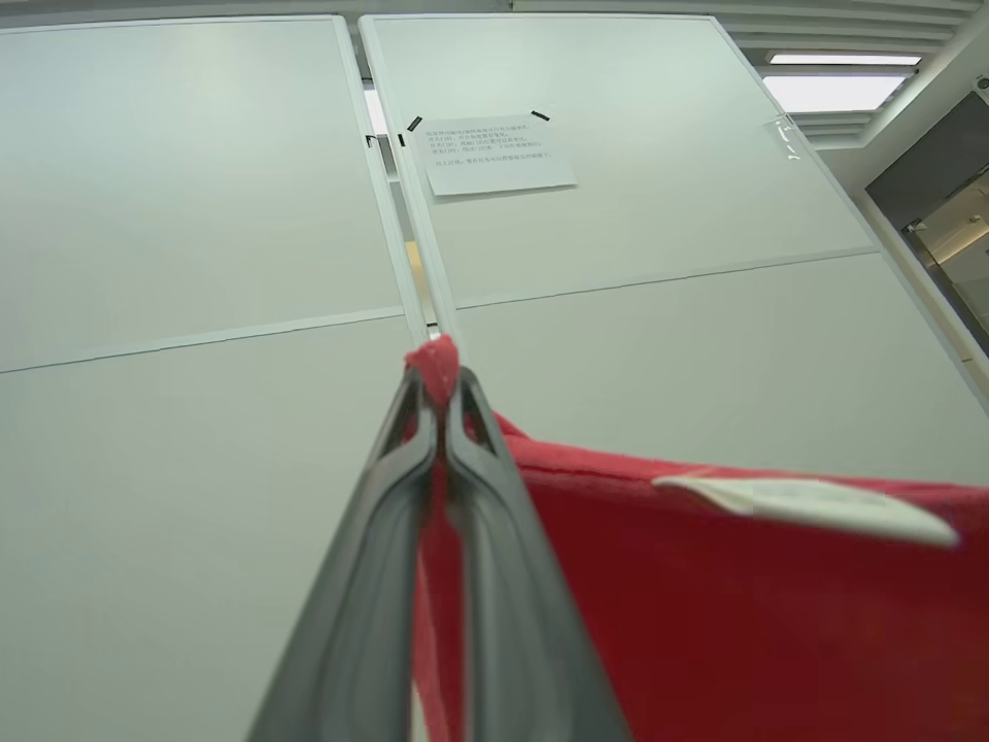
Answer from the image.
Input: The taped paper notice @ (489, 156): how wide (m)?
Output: 0.133
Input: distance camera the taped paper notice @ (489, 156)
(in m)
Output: 0.916
